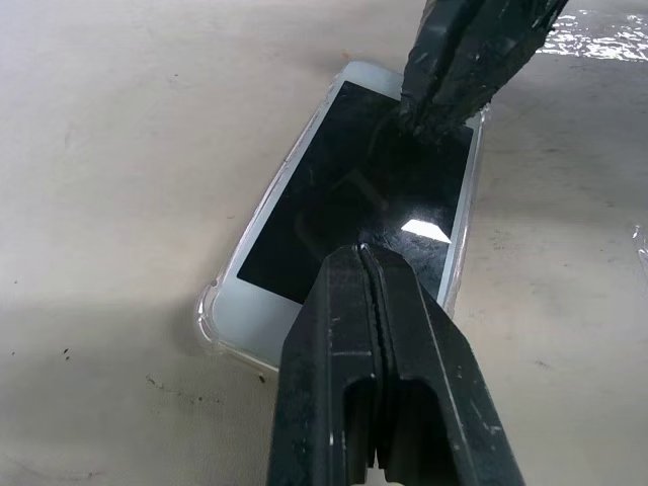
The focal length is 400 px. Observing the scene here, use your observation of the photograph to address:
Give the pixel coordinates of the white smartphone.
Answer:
(354,193)

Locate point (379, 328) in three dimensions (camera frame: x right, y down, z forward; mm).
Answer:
(9, 14, 65)

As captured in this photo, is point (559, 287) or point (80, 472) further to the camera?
point (559, 287)

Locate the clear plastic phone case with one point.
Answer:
[210,317]

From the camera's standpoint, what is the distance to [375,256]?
0.270 ft

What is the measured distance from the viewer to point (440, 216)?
12.0 centimetres

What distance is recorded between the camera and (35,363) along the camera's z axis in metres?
0.097

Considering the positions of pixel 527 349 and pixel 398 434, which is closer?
pixel 398 434

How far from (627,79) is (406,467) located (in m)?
0.200

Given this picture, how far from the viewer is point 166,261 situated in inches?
4.47

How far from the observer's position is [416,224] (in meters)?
0.116

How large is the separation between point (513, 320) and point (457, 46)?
76mm

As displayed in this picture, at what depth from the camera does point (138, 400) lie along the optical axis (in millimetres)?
95

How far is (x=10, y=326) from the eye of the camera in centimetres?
10.2

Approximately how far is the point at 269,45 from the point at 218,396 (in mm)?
145

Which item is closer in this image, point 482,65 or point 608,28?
point 482,65

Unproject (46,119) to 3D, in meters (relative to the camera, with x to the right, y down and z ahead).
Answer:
(-0.099, -0.045, 0.141)

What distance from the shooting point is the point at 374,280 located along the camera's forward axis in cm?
7.4
